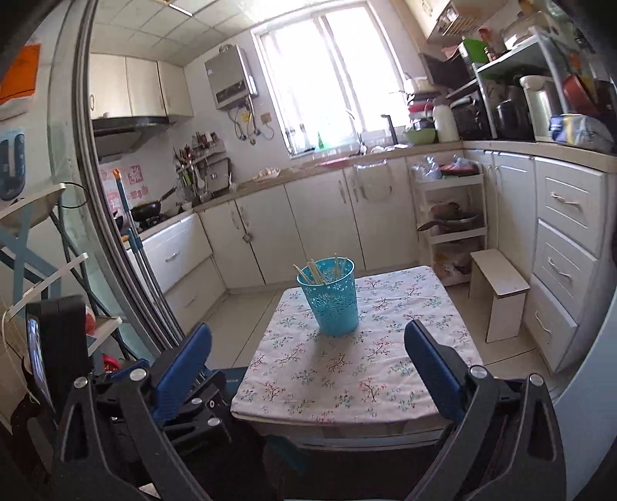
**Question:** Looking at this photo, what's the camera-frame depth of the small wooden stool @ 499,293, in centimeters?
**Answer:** Around 66 centimeters

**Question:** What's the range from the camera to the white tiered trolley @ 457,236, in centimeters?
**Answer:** Around 102 centimeters

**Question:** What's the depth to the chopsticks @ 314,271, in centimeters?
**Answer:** Around 57 centimeters

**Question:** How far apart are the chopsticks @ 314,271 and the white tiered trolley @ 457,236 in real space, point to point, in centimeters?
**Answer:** Around 88 centimeters

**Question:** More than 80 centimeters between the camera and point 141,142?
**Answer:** Yes

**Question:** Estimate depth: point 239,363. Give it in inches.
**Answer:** Around 45 inches

